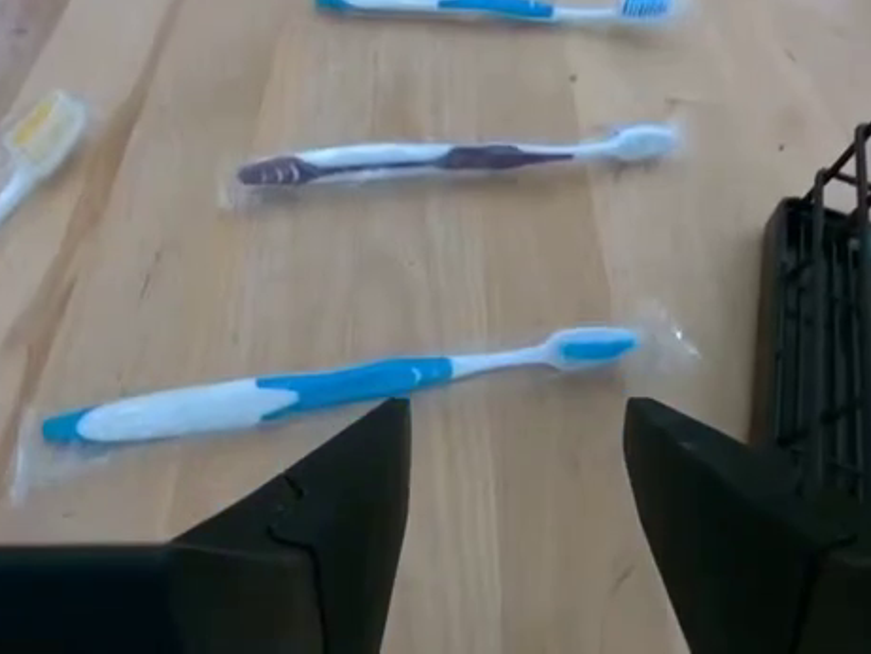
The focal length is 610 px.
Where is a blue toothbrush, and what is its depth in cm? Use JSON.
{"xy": [235, 405], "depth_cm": 18.4}
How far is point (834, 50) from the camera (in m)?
0.351
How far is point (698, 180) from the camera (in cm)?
27.5
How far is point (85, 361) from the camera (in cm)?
19.0
